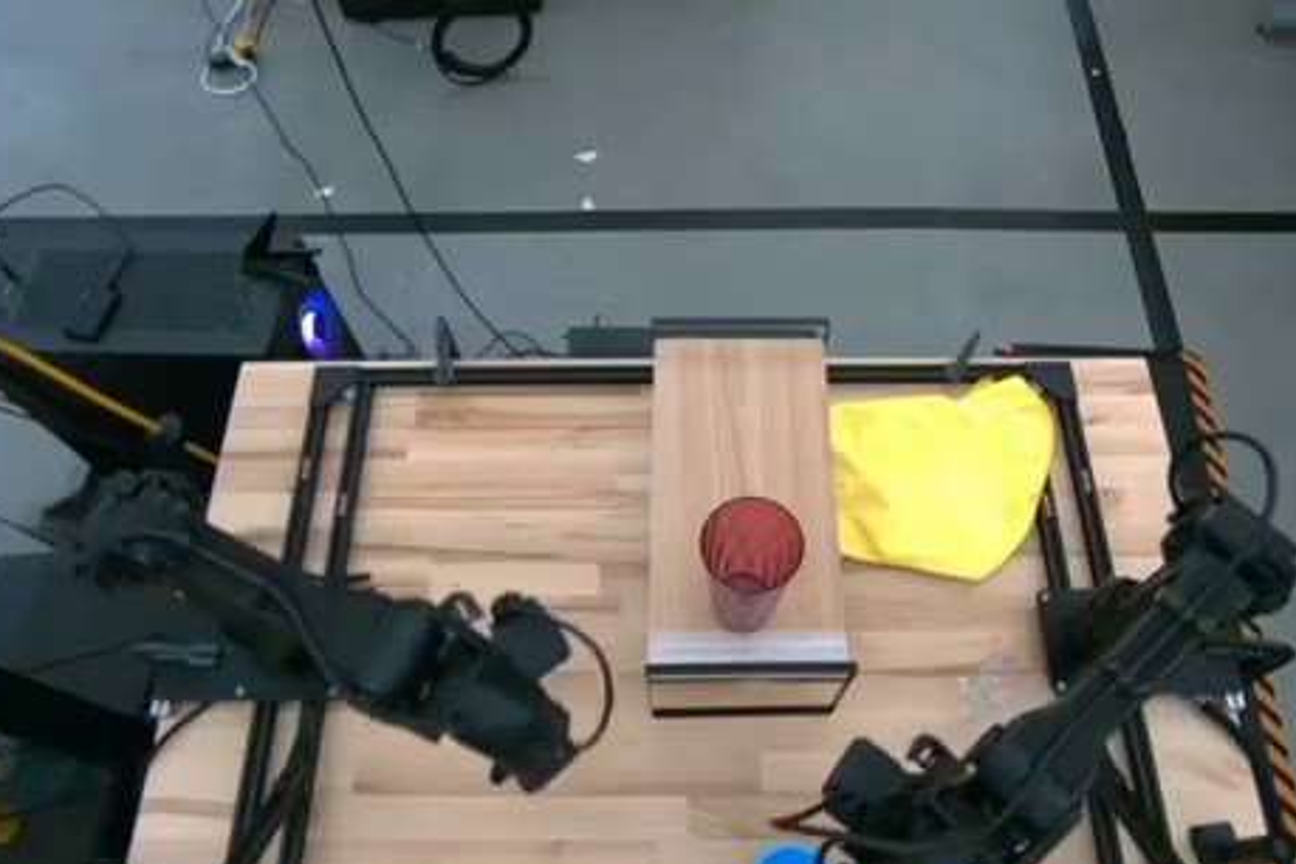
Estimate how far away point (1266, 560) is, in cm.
65.2
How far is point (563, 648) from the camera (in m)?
0.725
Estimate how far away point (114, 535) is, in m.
0.662
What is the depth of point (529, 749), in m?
0.629
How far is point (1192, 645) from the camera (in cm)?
60.2
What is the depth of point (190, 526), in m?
0.617
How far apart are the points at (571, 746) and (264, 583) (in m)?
0.271
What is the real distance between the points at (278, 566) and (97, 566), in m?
0.147
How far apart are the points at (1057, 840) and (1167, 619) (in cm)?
16.6
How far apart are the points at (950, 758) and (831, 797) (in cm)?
13.9
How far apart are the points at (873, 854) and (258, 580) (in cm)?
51.4
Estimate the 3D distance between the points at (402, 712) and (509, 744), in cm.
9.0
